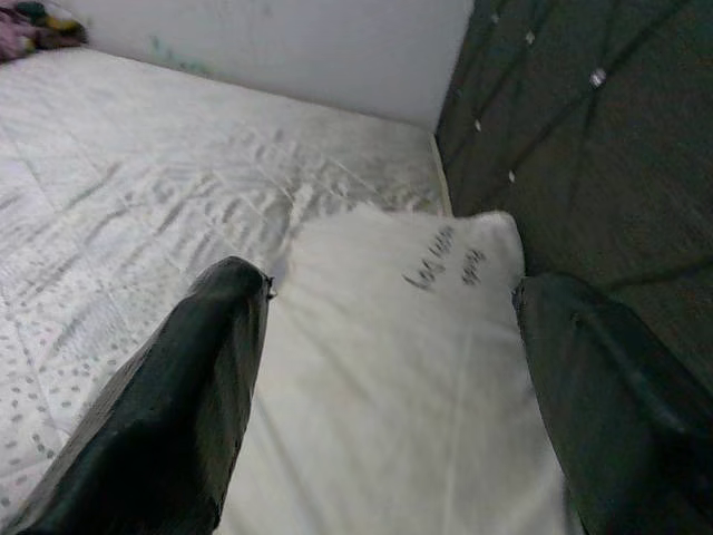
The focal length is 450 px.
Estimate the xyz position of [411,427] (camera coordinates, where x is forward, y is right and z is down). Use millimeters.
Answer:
(306, 35, 113)

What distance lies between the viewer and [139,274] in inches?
23.95

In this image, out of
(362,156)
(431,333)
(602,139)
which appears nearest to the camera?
(431,333)

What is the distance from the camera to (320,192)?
2.930ft

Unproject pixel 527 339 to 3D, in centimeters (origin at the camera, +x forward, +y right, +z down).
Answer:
(10.2, 3.8, 1.7)

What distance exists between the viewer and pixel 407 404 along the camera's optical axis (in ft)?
1.051

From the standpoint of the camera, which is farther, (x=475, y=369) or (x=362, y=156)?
(x=362, y=156)

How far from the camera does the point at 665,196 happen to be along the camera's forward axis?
0.352m

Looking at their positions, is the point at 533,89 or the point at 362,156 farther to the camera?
the point at 362,156

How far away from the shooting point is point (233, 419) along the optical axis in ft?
0.259

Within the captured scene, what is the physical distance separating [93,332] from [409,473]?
1.371ft

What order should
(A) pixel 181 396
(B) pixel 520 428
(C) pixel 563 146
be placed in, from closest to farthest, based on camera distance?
1. (A) pixel 181 396
2. (B) pixel 520 428
3. (C) pixel 563 146

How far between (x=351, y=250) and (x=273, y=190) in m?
0.421

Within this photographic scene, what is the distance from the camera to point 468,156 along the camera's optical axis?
2.972 feet

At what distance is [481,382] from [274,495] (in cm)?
17.3

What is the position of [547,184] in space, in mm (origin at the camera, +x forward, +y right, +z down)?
(550, 229, -95)

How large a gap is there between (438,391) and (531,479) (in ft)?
0.271

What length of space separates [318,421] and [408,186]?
750 mm

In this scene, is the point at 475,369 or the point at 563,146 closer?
the point at 475,369

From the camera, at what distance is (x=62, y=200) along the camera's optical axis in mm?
701

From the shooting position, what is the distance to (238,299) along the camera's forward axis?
8.0cm

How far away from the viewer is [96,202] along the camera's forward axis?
0.716 metres

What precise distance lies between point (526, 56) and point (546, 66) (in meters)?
0.099
